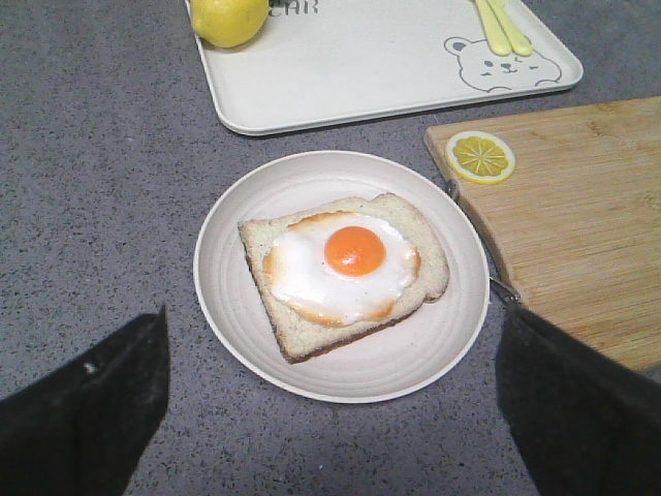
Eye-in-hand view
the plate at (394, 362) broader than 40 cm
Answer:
nope
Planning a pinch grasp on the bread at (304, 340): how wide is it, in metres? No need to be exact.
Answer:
roughly 0.13 m
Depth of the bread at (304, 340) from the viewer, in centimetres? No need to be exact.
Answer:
roughly 31 cm
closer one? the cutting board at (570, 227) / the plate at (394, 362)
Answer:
the plate
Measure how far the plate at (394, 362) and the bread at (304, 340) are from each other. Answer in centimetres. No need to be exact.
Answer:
roughly 6 cm
